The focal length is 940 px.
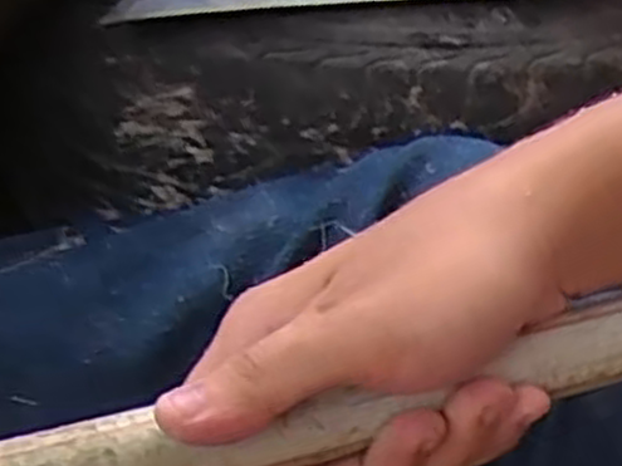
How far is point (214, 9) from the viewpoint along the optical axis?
1.483 ft

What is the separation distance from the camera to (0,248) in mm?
434

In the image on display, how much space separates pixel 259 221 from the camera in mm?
403

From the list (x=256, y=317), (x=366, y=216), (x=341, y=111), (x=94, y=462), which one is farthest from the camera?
(x=341, y=111)

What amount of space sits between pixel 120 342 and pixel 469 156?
0.169m

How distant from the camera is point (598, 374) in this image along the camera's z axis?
0.275 m

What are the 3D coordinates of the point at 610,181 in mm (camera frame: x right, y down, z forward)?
(84, -14, 264)

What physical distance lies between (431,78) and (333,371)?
24.6cm

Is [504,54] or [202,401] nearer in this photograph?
[202,401]

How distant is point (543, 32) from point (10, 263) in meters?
0.276

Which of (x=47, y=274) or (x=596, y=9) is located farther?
(x=596, y=9)

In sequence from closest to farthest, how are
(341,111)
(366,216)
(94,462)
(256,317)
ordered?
(94,462)
(256,317)
(366,216)
(341,111)

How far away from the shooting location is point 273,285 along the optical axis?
10.35 inches

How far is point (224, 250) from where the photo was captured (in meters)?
0.402

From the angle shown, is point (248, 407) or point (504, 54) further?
point (504, 54)

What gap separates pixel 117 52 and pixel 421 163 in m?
0.164

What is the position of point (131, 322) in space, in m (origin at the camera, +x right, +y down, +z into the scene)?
(-0.075, 0.037, 0.390)

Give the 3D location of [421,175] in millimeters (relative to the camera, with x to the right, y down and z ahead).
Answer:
(46, -24, 398)

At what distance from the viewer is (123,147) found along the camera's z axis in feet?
1.596

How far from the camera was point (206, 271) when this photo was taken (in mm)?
395

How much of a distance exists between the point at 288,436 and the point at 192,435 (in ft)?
0.092

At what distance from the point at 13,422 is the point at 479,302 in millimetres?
235

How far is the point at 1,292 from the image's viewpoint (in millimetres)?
409
